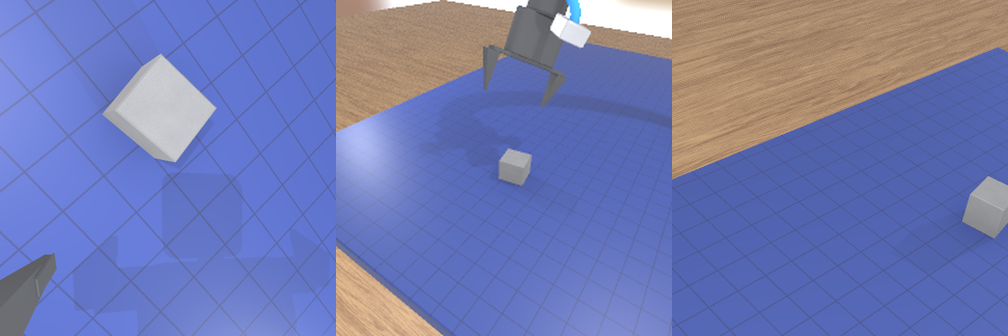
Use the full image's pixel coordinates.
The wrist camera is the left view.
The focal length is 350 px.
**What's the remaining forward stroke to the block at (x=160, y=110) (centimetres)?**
About 8.6 cm.

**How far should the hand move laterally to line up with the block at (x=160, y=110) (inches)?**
My estimate is 0.9 in to the left.

